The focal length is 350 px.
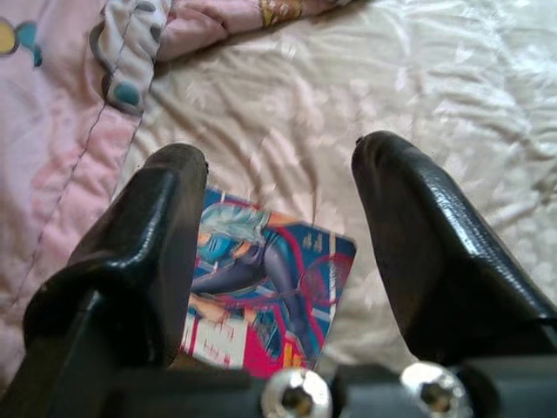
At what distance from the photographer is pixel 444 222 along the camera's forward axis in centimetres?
6.0

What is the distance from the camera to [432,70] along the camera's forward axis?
0.49 metres

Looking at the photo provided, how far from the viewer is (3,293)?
285 millimetres

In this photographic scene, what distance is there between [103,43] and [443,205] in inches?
17.31

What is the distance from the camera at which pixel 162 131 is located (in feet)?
1.34

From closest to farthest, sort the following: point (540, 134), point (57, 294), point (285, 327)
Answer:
point (57, 294), point (285, 327), point (540, 134)

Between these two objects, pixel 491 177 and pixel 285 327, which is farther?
pixel 491 177

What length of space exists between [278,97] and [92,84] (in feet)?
0.71

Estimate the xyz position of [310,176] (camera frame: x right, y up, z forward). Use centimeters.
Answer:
(3.8, 3.2, 38.7)

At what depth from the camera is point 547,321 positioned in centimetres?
5.7

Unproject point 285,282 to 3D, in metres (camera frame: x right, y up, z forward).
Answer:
(0.009, -0.070, 0.314)

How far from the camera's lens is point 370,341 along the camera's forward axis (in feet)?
0.99

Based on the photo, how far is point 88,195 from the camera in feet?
1.12

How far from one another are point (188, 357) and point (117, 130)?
0.25m

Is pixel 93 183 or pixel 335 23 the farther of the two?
pixel 335 23

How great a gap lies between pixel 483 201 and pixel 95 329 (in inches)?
16.36

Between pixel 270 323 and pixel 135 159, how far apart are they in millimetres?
233

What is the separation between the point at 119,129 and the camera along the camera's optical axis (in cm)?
38.6

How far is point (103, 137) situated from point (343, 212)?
0.889 feet

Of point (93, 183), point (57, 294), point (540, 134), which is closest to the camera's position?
point (57, 294)

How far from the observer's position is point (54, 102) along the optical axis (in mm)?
365

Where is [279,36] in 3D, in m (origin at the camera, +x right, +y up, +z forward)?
(0.005, 0.249, 0.508)
